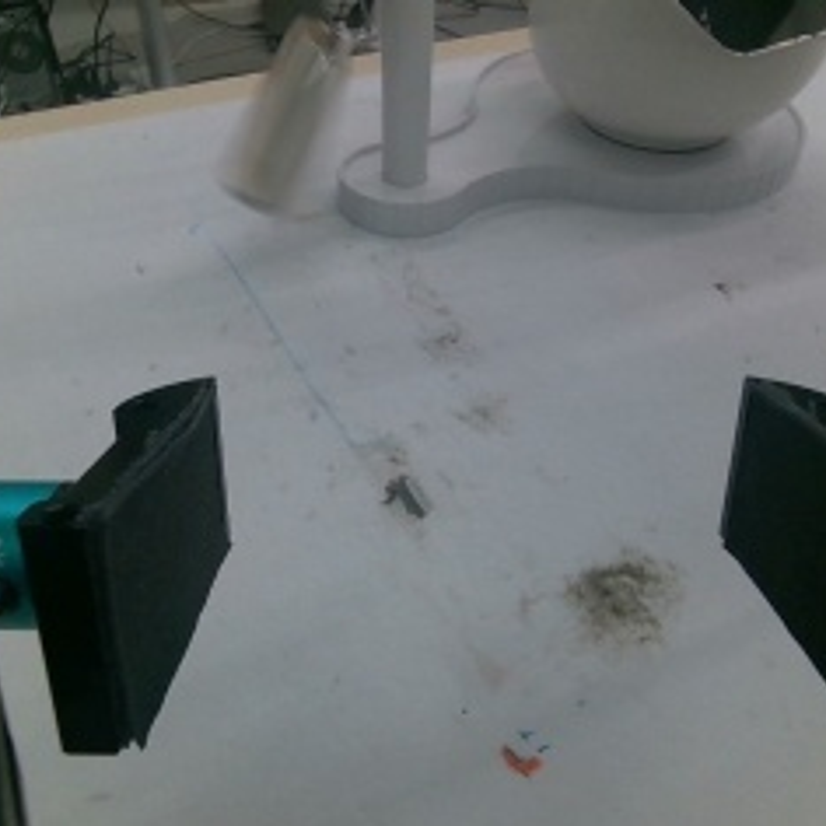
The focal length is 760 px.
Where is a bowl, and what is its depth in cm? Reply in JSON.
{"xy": [670, 71], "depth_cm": 30.8}
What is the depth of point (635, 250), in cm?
32.1
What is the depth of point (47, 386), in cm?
25.5
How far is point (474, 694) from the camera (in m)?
0.18
